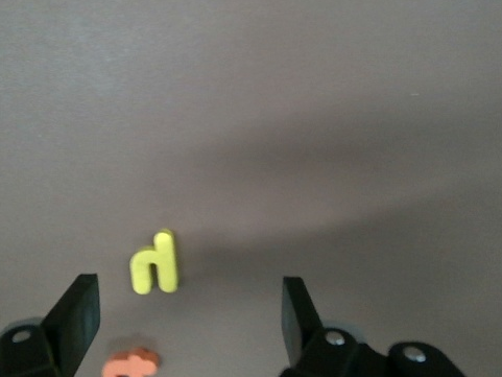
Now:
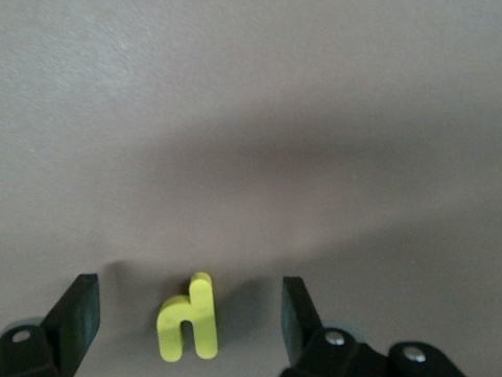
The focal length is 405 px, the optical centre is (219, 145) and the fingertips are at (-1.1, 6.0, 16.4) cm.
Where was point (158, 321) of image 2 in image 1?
[131, 263]
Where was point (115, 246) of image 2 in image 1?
[100, 208]
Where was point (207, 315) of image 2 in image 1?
[168, 259]
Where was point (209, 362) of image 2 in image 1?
[170, 295]
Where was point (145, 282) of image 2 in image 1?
[122, 234]
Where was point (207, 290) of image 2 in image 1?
[169, 241]
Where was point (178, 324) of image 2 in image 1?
[147, 266]
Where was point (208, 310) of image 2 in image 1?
[169, 256]
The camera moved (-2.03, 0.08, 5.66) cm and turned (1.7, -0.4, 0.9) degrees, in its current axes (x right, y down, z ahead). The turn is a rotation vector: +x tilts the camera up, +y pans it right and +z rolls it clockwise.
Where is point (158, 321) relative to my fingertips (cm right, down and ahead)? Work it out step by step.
In image 1: (131, 263)
Lens distortion: small
With the camera's turn undone = (131, 263) rotated by (-1.7, 0.4, -0.9) degrees = (135, 277)
Shift in y = 277 - 321 = -44 px
Pixels from centre = 277 - 145 = 132 px
Depth = (focal length * move down - pixels from centre * move ahead) / shift = (405 * 0.08 - 132 * 5.66) / (-44) = (32.4 - 747.12) / (-44) = -714.72 / (-44) = 16.2 cm
Right of the camera = (x - centre x) * depth / focal length = (158 - 219) * 16.2 / 405 = -2.4 cm
Down from the camera = (y - centre y) * depth / focal length = (321 - 145) * 16.2 / 405 = 7.0 cm
Offset = (right, down, depth) - fingertips = (-2.4, 7.0, 16.2) - (-1.1, 6.0, 16.4) = (-1.3, 1.0, -0.2) cm
Between the fingers? maybe
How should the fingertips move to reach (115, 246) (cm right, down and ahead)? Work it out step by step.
In image 1: (100, 208)
Lens distortion: small
With the camera's turn undone = (100, 208) rotated by (-1.7, 0.4, -0.9) degrees = (104, 222)
Shift in y = 222 - 246 = -24 px
Pixels from centre = 222 - 145 = 77 px
Depth = (focal length * move down - pixels from centre * move ahead) / shift = (405 * 0.08 - 77 * 5.66) / (-24) = (32.4 - 435.82) / (-24) = -403.42 / (-24) = 16.8 cm
Right of the camera = (x - centre x) * depth / focal length = (115 - 219) * 16.8 / 405 = -4.3 cm
Down from the camera = (y - centre y) * depth / focal length = (246 - 145) * 16.8 / 405 = 4.2 cm
Offset = (right, down, depth) - fingertips = (-4.3, 4.2, 16.8) - (-1.1, 6.0, 16.4) = (-3.2, -1.8, 0.4) cm
Between the fingers? maybe
